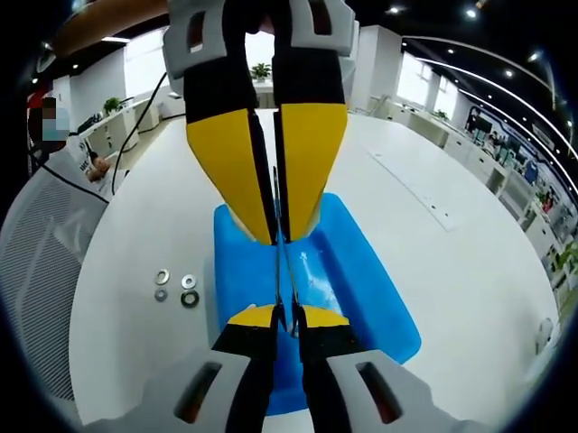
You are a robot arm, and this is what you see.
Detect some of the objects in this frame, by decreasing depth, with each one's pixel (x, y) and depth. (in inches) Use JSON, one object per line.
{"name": "white cabinet", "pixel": [151, 118], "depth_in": 110.8}
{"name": "white cabinet", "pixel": [397, 114], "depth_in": 101.6}
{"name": "green potted plant", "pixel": [260, 72], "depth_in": 95.2}
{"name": "blue plastic tray", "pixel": [336, 268], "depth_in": 7.2}
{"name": "metal washer", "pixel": [189, 281], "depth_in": 6.4}
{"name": "metal washer", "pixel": [162, 277], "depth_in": 6.3}
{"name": "metal washer", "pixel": [161, 294], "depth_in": 5.8}

